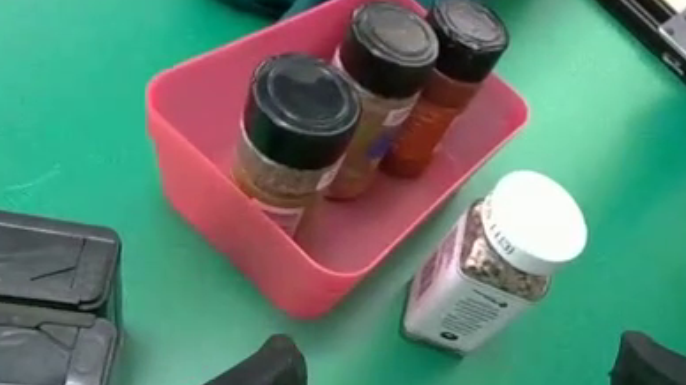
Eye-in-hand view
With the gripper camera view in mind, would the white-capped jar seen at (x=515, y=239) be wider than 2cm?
yes
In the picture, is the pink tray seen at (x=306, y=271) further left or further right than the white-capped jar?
left
